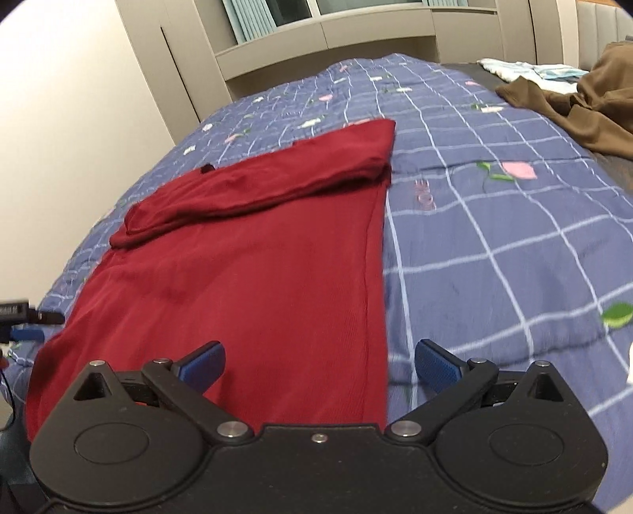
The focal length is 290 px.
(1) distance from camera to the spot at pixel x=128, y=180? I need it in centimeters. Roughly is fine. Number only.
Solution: 141
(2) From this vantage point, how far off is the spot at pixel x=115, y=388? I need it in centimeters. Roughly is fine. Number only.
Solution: 6
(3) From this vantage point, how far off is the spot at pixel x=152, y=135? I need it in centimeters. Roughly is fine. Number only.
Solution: 160
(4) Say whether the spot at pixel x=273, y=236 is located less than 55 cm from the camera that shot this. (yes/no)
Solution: yes
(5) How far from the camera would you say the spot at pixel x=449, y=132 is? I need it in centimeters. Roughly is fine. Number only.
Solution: 36
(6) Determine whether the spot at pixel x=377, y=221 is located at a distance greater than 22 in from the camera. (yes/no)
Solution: no
